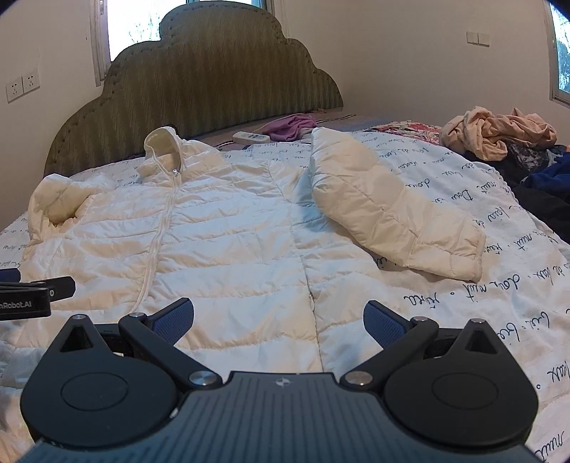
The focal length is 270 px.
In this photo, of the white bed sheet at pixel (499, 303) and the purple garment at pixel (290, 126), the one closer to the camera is the white bed sheet.
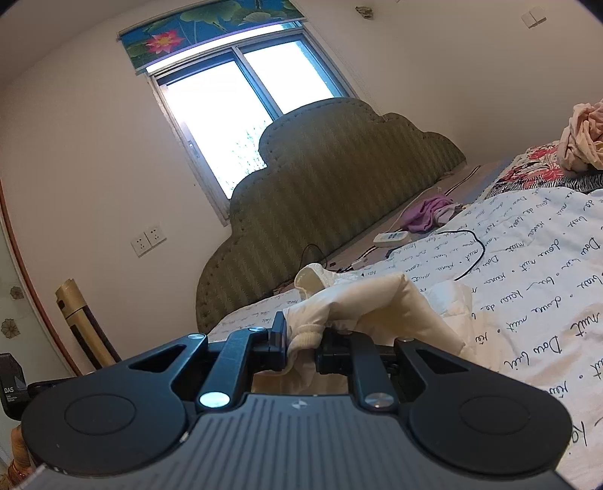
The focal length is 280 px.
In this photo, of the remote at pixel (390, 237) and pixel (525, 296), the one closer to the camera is pixel (525, 296).
